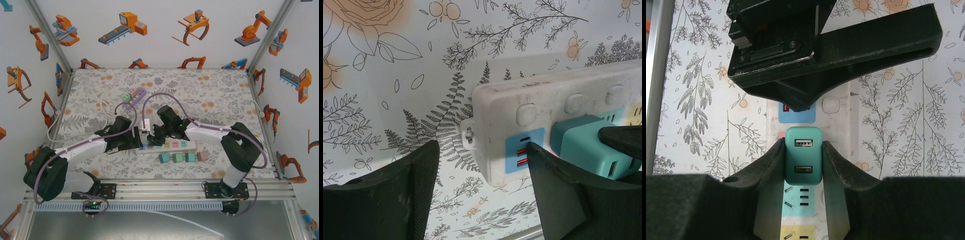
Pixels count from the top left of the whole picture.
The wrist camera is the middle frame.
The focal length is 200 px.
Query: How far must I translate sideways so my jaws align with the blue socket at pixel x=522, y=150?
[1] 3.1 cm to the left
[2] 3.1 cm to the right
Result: [2] 3.1 cm to the right
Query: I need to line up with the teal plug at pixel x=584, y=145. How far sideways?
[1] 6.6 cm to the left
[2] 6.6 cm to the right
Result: [2] 6.6 cm to the right
